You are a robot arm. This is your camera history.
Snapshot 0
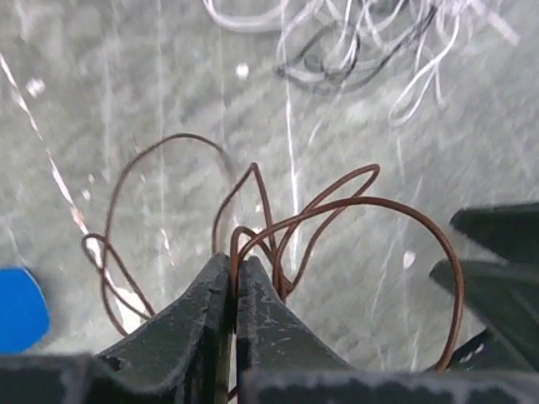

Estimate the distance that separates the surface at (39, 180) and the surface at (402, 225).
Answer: approx. 0.22 metres
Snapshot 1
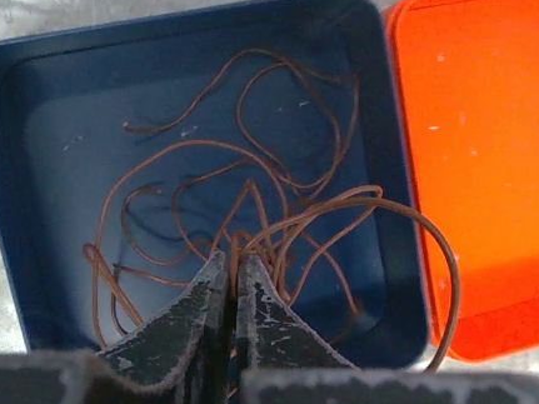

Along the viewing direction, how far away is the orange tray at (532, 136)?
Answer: approx. 0.33 metres
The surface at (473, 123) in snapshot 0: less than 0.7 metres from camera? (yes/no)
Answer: yes
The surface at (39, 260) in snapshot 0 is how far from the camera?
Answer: approx. 0.27 metres
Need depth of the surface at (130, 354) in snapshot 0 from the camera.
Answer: approx. 0.08 metres
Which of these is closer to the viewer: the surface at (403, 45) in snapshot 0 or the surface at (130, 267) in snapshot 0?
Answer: the surface at (130, 267) in snapshot 0
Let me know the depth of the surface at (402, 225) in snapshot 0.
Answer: approx. 0.35 metres
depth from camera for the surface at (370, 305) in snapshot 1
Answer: approx. 0.31 metres
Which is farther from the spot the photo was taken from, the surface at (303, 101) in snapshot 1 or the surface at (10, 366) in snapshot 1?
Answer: the surface at (303, 101) in snapshot 1
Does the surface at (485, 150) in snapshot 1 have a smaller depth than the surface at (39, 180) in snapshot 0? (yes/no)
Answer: no
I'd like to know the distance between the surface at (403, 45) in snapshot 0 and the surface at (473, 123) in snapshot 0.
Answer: approx. 0.07 metres
